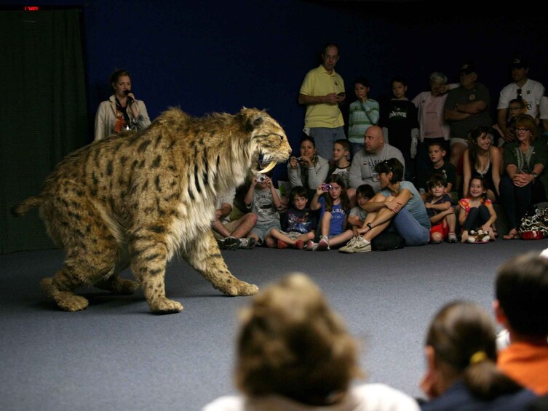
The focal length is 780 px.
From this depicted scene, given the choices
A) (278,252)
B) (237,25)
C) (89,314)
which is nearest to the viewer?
(89,314)

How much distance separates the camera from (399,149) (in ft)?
32.4

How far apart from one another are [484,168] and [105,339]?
220 inches

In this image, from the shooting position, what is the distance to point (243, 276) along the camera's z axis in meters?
6.54

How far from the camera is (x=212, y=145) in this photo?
5.42 metres

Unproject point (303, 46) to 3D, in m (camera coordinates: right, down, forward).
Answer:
(0.38, -2.09, 10.23)

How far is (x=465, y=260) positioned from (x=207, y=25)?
14.4 ft

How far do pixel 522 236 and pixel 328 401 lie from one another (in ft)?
23.3

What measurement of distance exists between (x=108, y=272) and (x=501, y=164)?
523 centimetres

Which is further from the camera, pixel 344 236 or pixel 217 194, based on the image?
pixel 344 236

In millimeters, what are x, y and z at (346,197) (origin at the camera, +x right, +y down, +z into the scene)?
(790, -87, 8477)

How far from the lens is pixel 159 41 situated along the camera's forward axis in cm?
902

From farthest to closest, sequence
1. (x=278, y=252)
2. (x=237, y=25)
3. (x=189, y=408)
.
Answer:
(x=237, y=25)
(x=278, y=252)
(x=189, y=408)

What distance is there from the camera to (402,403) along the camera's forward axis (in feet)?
5.77

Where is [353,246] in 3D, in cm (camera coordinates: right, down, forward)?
(79, 41, 775)

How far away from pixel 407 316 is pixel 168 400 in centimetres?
189

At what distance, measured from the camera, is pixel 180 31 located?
9.18 m

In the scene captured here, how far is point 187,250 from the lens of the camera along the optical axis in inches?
214

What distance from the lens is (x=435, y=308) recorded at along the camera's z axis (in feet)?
16.5

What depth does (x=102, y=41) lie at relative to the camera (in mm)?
8678

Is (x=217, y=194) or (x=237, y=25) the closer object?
(x=217, y=194)

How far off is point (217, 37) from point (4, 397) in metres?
6.63

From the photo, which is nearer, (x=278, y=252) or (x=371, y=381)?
(x=371, y=381)
